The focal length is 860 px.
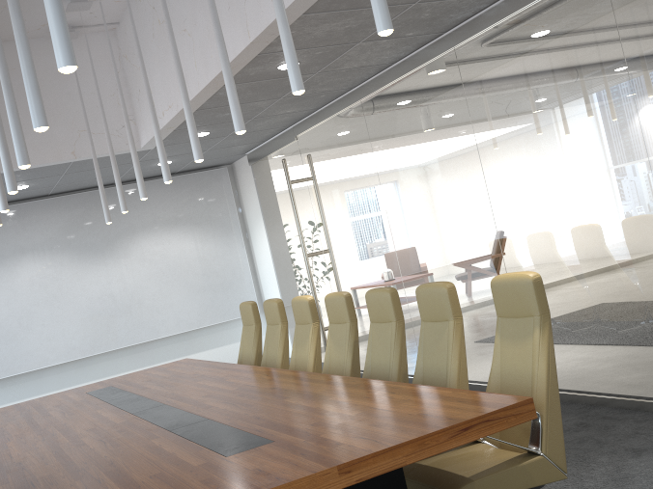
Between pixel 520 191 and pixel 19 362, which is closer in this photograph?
pixel 520 191

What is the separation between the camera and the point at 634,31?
6005mm

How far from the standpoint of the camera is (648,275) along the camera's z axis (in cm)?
637

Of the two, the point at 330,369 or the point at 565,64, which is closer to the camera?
the point at 565,64

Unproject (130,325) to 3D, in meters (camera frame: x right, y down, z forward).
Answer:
(-3.02, 1.25, 13.25)

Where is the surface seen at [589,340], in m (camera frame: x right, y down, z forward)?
(2.18, 0.80, 7.11)

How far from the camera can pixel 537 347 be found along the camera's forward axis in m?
4.85

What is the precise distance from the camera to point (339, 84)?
30.7ft

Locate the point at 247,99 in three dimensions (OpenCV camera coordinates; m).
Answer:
(-0.83, -1.54, 9.04)

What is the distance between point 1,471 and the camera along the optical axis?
531 centimetres

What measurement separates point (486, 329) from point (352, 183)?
9.25ft

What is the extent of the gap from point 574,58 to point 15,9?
4.28 metres

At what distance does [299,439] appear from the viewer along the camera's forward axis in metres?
4.28

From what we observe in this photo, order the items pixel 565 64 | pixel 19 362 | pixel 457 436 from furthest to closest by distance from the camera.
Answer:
pixel 19 362 > pixel 565 64 > pixel 457 436

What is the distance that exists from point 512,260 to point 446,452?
311 centimetres

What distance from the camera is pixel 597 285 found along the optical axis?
22.6 ft

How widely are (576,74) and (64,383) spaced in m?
9.33

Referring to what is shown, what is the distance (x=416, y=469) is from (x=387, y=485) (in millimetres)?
1018

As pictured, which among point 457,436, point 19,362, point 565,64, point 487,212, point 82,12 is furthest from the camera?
point 19,362

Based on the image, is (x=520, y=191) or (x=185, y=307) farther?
(x=185, y=307)

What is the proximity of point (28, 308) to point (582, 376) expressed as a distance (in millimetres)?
8504

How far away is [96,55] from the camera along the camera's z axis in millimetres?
10420

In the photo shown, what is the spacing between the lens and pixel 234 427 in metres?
4.99
